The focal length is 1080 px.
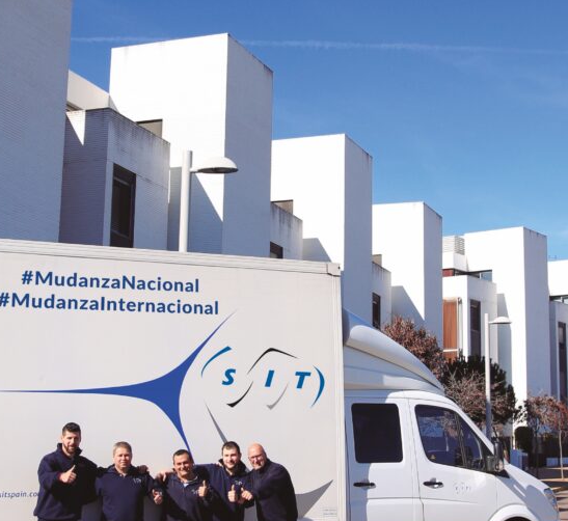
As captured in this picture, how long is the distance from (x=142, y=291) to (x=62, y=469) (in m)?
1.85

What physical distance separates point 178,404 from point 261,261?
1658 millimetres

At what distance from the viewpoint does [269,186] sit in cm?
2950

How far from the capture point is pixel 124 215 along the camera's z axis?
2432 centimetres

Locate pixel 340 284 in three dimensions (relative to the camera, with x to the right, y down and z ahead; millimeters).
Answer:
(573, 250, 11056)

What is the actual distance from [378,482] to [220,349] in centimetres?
231

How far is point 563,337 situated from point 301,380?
6397 cm

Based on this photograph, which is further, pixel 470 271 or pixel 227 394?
pixel 470 271

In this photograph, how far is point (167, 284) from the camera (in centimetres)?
1039

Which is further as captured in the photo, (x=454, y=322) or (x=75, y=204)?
(x=454, y=322)

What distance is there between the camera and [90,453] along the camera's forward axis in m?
9.85

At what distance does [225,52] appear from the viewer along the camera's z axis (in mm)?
27890

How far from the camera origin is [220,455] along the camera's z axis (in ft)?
33.9

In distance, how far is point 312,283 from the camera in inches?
432

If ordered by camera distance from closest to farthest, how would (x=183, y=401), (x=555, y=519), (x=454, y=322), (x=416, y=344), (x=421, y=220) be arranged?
1. (x=183, y=401)
2. (x=555, y=519)
3. (x=416, y=344)
4. (x=421, y=220)
5. (x=454, y=322)

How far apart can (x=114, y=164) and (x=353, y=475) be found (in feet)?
45.7

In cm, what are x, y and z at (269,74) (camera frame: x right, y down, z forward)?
(-41, -527, 3041)

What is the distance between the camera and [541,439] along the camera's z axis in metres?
60.3

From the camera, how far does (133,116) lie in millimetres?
28955

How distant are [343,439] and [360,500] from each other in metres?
0.76

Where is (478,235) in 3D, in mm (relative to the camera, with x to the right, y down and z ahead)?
(12011, -1578, 67014)

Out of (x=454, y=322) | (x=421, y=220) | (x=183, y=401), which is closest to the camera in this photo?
(x=183, y=401)

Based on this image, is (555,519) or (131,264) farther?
(555,519)
